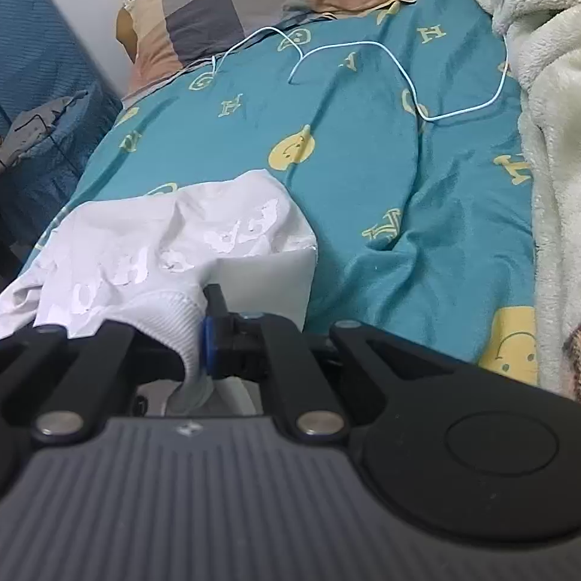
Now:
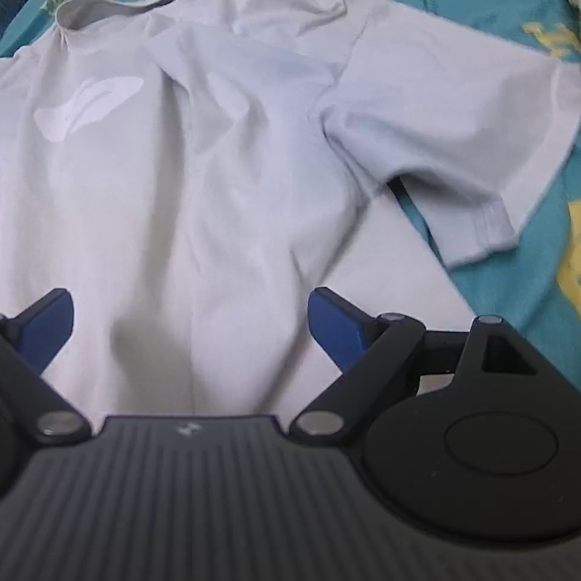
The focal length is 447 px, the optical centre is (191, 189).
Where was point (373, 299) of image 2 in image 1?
hidden
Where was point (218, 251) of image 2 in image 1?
hidden
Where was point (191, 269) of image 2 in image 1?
hidden
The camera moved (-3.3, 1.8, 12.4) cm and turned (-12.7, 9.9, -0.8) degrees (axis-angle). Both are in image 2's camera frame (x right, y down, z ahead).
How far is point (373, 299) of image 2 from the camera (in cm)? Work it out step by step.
In image 1: hidden, so can't triangulate
Estimated depth ~ 17.6 cm
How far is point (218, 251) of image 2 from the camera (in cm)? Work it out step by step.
In image 1: hidden, so can't triangulate
Estimated depth ~ 19.8 cm
